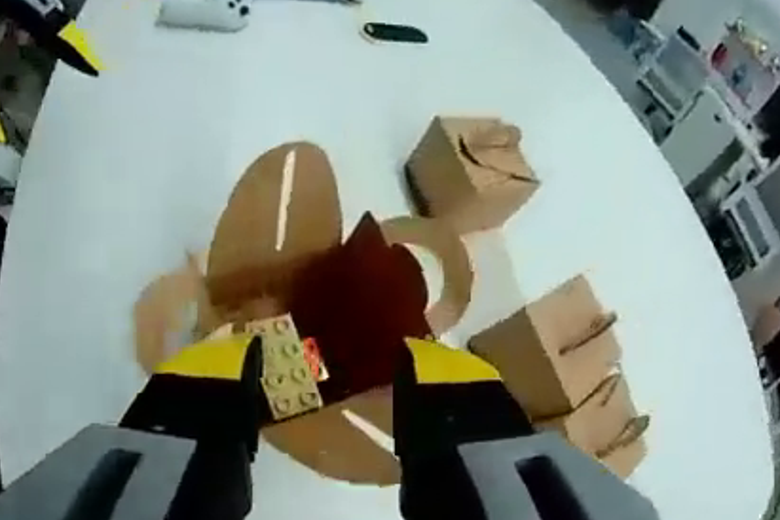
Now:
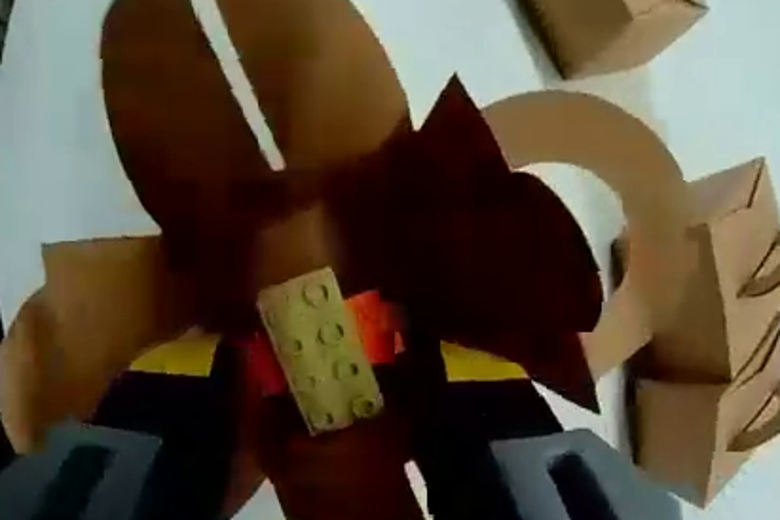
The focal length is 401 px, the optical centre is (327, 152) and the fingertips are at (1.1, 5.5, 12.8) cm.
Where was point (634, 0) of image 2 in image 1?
[480, 182]
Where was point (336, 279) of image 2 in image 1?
[292, 321]
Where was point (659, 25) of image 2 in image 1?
[499, 196]
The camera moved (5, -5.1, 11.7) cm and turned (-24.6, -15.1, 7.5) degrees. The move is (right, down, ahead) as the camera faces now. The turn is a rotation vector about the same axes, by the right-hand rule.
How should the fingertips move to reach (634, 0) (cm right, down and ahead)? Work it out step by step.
Same point in image 1: (480, 182)
Lens distortion: too large to triangulate
Depth by eye ≈ 15.5 cm
Right of the camera ≈ 16.3 cm
Down from the camera ≈ -8.0 cm
From the fingertips = (right, down, depth) - fingertips = (16.3, -8.0, 15.5) - (1.1, 5.5, 12.8) = (15.2, -13.5, 2.7) cm
Would closing now pinch that exact spot? no
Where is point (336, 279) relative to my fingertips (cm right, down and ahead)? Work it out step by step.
Same point in image 1: (292, 321)
Lens distortion: too large to triangulate
Depth by eye ≈ 13.7 cm
Right of the camera ≈ 0.3 cm
Down from the camera ≈ 4.5 cm
From the fingertips = (right, down, depth) - fingertips = (0.3, 4.5, 13.7) - (1.1, 5.5, 12.8) = (-0.8, -1.0, 0.9) cm
Would closing now pinch that exact spot? maybe
